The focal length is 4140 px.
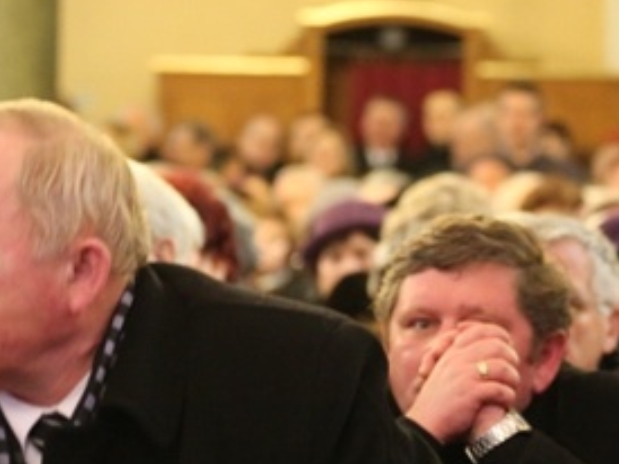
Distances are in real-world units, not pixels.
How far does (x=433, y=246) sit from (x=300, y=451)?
208cm

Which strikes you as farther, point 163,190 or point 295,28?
point 295,28

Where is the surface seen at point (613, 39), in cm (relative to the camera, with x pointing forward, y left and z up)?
(3252, -239, 151)

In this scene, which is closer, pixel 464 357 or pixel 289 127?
pixel 464 357

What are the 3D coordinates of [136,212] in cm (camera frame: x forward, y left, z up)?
(594, 25, 3)

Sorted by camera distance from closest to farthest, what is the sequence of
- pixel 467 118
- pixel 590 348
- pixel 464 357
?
pixel 464 357, pixel 590 348, pixel 467 118

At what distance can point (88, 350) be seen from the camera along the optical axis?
5843 mm

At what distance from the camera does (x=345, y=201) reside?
14.1 meters

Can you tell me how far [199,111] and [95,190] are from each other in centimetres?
2574

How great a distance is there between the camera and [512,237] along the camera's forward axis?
7792 mm

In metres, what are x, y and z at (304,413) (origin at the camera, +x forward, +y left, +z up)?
(5.72, 0.01, -0.25)

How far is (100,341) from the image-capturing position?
5.85 m

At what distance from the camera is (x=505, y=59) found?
106ft

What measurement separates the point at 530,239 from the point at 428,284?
0.27m

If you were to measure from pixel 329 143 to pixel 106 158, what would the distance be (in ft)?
54.5

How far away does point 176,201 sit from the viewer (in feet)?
32.3

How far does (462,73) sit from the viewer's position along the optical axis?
32060mm

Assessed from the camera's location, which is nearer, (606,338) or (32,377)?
(32,377)

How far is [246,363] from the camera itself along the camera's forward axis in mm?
5776

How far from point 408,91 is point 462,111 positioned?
262 inches

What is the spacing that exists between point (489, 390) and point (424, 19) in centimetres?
2478

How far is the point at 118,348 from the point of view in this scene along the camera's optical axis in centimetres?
582

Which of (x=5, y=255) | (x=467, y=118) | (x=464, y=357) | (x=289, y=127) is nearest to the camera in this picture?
(x=5, y=255)
